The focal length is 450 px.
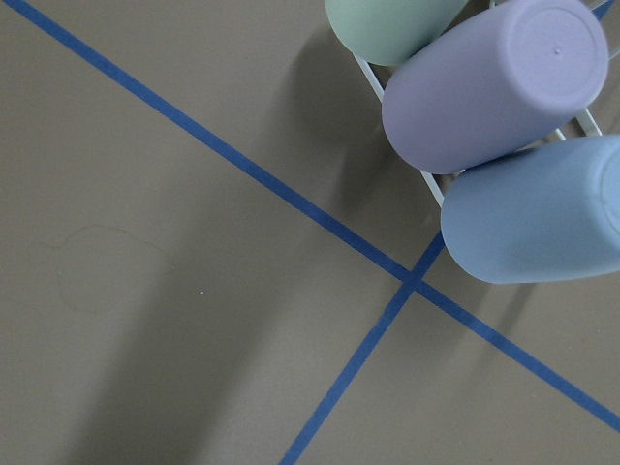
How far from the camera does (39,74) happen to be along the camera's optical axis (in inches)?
13.15

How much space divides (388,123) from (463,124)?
0.196ft

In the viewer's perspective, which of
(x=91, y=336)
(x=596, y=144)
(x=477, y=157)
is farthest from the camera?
(x=91, y=336)

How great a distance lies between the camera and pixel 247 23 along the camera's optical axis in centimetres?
33.9

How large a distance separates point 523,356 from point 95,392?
1.050 ft

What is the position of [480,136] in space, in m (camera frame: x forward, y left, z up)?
(0.220, -0.084, 0.047)

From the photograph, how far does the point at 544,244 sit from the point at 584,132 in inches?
7.51

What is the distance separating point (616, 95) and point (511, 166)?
0.19 meters

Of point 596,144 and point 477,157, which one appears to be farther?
point 477,157

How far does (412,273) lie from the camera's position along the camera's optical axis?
1.105 ft

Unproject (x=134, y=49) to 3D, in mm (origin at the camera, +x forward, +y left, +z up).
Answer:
(337, 133, 137)

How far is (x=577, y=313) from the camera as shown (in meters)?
0.34

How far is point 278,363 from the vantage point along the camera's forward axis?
332 millimetres

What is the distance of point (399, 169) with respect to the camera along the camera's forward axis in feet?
1.11

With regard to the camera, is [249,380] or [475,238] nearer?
[475,238]

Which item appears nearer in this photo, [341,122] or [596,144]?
[596,144]

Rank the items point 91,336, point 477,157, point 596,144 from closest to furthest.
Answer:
1. point 596,144
2. point 477,157
3. point 91,336

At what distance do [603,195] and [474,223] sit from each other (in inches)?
2.77

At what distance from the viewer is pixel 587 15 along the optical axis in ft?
0.61

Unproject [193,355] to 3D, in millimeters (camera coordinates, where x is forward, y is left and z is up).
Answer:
(331, 87, -92)

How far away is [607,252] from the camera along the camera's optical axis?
0.18 m

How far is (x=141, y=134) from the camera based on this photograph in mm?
335
